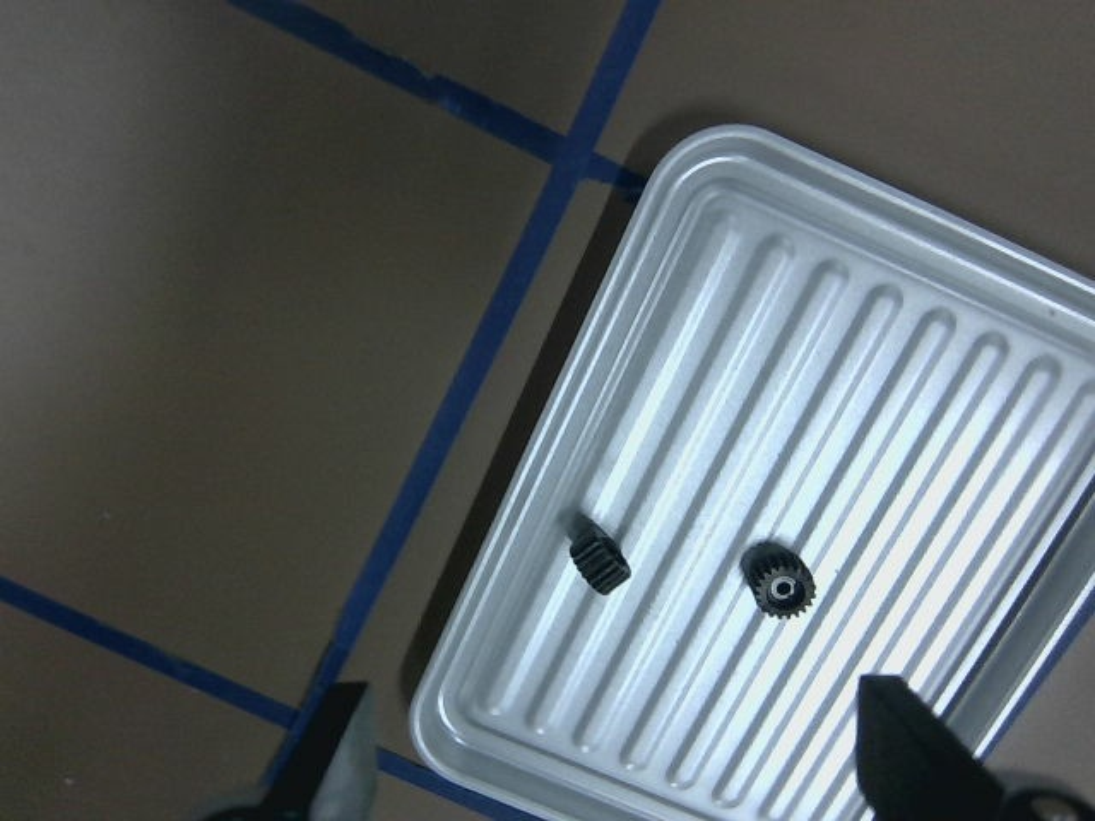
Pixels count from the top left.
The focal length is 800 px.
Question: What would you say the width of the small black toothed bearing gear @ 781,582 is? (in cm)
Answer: About 2.0 cm

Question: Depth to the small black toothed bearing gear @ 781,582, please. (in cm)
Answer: About 28.7 cm

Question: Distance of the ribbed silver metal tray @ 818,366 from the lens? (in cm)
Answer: About 27.4 cm

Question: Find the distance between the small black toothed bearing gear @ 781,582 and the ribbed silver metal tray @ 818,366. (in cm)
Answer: About 7.9 cm

